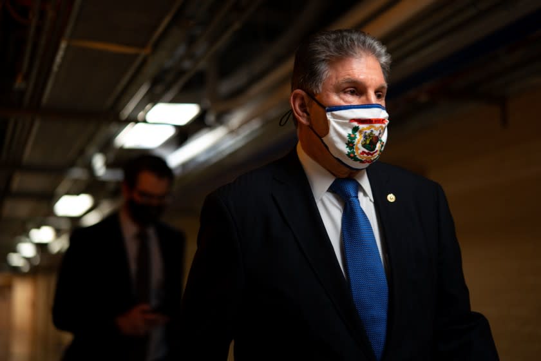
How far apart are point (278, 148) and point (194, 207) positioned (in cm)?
351

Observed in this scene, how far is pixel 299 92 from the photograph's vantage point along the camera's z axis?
5.35 feet

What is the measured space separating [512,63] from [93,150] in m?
3.41

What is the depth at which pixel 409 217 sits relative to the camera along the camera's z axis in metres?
1.61

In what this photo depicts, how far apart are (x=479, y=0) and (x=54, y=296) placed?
7.18 feet

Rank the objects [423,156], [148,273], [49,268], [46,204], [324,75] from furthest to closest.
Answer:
[49,268] → [46,204] → [423,156] → [148,273] → [324,75]

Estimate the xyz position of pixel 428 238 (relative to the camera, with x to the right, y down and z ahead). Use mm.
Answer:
(379, 138, 1609)

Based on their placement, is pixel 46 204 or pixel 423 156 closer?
pixel 423 156

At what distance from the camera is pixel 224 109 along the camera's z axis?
15.4 ft

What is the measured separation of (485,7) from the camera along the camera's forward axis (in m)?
2.69

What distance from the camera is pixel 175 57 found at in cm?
449

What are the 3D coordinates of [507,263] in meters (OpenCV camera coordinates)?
(1.32, 0.46, 3.76)

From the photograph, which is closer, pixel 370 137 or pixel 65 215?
pixel 370 137

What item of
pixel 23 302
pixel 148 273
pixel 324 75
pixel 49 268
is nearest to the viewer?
pixel 324 75

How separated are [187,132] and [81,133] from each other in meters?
1.23

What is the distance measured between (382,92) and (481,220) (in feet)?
9.02

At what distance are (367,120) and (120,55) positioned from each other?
7.13 ft

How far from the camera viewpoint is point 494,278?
12.1 ft

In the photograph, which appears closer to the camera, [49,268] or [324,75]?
[324,75]

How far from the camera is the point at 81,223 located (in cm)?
1006

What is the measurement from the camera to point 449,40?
3.00 meters

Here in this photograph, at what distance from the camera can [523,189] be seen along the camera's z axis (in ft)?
12.4

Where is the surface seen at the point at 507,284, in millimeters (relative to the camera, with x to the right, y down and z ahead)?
(1288, 566, 3652)
